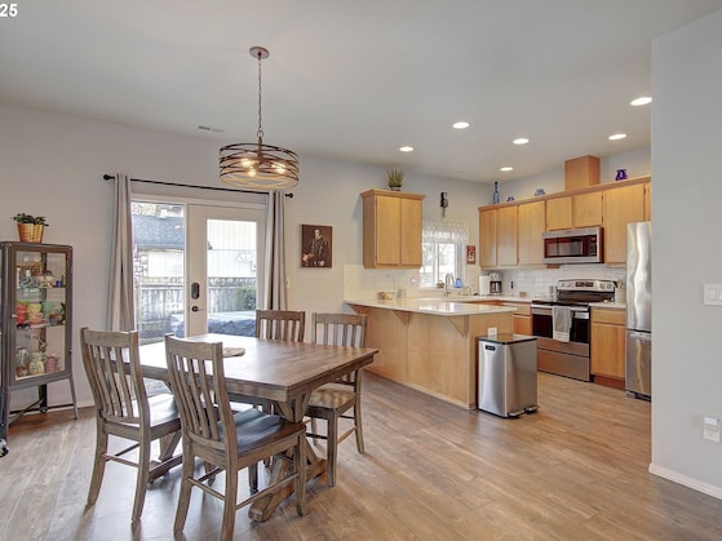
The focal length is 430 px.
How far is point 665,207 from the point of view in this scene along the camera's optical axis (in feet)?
8.39

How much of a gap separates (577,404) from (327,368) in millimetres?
2875

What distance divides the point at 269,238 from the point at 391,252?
1.57m

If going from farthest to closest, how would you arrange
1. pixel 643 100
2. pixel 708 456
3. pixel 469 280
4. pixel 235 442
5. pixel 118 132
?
pixel 469 280
pixel 118 132
pixel 643 100
pixel 708 456
pixel 235 442

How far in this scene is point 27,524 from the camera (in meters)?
2.20

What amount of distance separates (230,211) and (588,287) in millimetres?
4405

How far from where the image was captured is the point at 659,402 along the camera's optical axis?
2.59 metres

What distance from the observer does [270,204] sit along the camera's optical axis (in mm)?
4903

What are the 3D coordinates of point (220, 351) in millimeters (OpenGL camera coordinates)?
(-615, -357, -1896)

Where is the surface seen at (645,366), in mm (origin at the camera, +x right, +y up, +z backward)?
(2772, -933, -4117)

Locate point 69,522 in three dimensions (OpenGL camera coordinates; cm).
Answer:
(-147, -127, -221)

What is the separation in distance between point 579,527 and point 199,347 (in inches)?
79.5

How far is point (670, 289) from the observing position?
8.33 feet

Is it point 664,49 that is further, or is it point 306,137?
point 306,137

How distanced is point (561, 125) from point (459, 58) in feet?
6.05

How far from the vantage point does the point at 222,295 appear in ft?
15.7

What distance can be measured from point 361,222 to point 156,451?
3.48m

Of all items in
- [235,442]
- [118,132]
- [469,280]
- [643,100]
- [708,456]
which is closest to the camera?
[235,442]

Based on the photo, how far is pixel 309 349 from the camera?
2.96 m

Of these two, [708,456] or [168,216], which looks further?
[168,216]

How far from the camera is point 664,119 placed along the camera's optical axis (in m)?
2.55

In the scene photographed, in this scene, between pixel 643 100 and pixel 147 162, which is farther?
pixel 147 162

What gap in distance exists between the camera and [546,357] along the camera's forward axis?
522 centimetres
